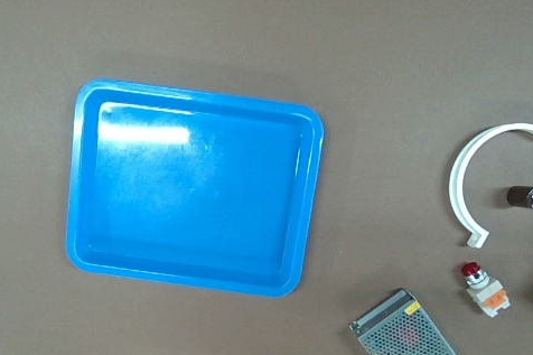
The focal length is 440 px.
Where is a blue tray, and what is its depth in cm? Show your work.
Location: (197, 91)
Endpoints: (70, 171), (312, 204)
Apparent size = √((312 − 70)² + (204 − 171)²) = 244 px
True size ≈ 33.5 cm
Distance = focal length × true size / apparent size = 440 × 33.5 / 244 = 60.4 cm
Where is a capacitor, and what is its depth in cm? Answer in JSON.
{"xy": [527, 197], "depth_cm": 57.0}
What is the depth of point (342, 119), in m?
0.60
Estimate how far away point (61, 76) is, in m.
0.60
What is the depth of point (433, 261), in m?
0.63
